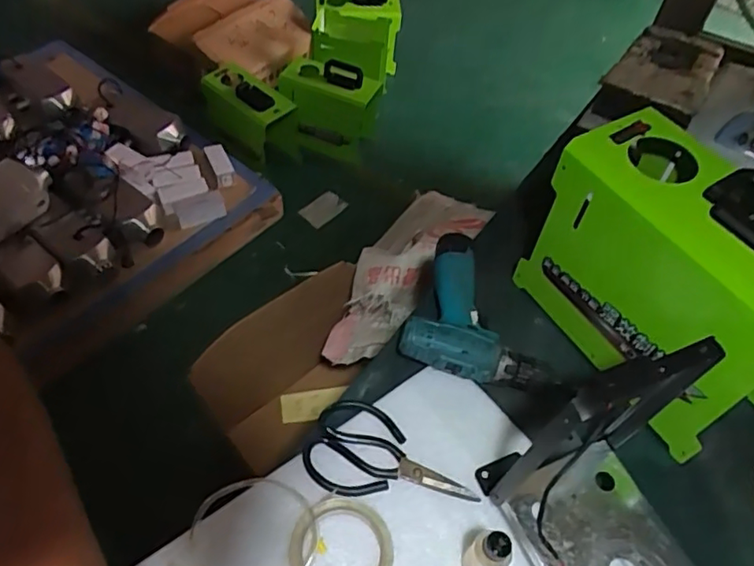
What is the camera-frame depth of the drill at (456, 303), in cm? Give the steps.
Edges: (408, 319), (553, 379)
Physical span parallel to the image plane ~ 20.0 cm
Span in the image = sqrt((553 - 408)**2 + (379 - 319)**2) = 157 px
Focal length ~ 590 px
Depth = focal length * physical span / span in the image = 590 * 20.0 / 157 = 75.2 cm
